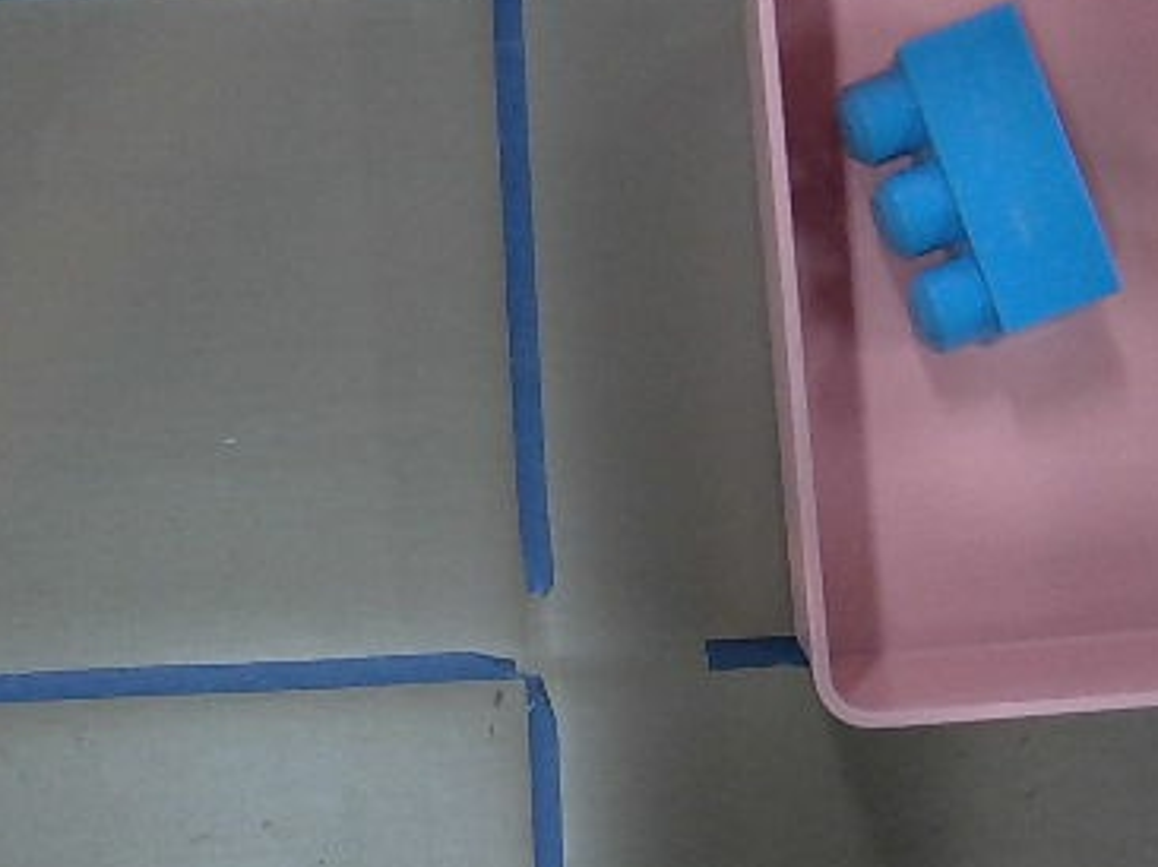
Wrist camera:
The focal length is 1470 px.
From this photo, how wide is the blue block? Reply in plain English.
The blue block is approximately 6.0 cm in width.

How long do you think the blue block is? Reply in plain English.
A ruler laid along the blue block would read about 9.4 cm.

